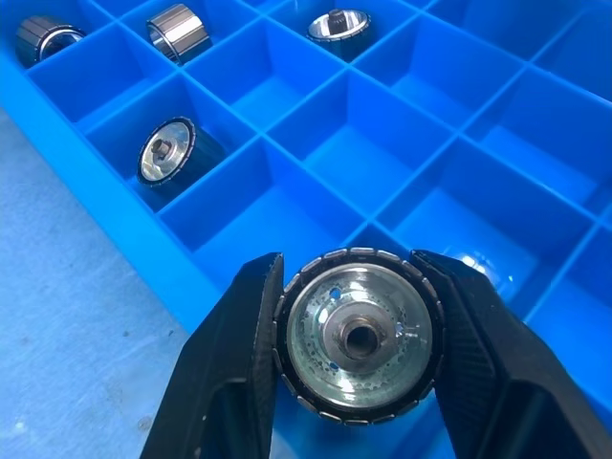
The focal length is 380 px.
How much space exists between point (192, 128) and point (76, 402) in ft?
0.406

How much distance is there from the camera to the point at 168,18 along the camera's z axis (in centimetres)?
18.7

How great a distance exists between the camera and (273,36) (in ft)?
0.609

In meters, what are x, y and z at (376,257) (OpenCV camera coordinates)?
(0.015, 0.006, 0.083)

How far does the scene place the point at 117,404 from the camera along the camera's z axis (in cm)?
15.2

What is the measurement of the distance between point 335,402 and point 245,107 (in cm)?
16.2

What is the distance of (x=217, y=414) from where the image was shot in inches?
2.23

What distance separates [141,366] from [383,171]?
138mm

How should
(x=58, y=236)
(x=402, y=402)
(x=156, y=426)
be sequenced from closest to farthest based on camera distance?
(x=156, y=426) < (x=402, y=402) < (x=58, y=236)

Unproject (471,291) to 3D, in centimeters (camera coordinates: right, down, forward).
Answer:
(3.1, 1.1, 7.1)

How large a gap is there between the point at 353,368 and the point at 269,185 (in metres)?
0.109

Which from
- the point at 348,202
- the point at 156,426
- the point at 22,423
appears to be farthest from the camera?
the point at 22,423

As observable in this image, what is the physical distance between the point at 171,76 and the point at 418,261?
0.459 ft

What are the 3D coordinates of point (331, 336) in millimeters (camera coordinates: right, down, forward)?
(5, 22, 80)

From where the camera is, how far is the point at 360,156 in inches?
7.15

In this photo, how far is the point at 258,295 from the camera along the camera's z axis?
73 mm

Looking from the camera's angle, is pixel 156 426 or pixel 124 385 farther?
pixel 124 385

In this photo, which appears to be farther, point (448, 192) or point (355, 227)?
point (448, 192)

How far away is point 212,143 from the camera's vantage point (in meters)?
0.166

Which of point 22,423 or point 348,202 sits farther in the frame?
point 22,423

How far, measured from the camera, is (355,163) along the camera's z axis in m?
0.180

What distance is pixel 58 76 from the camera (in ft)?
0.580

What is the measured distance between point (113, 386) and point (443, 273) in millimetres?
144
